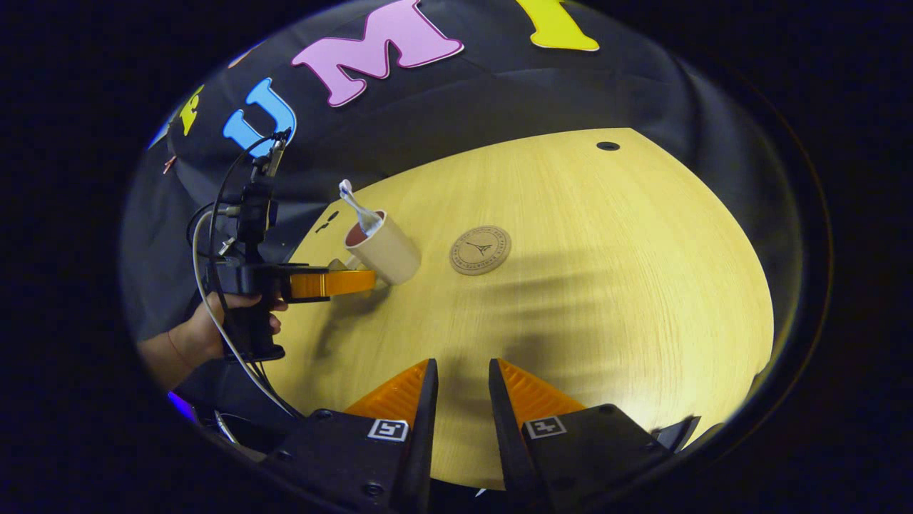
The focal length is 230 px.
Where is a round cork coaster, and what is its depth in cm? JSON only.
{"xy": [480, 250], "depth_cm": 30.6}
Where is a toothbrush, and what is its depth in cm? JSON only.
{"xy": [369, 220], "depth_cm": 26.5}
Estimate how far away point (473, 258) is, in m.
0.302
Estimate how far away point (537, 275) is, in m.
0.244
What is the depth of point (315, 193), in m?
0.696
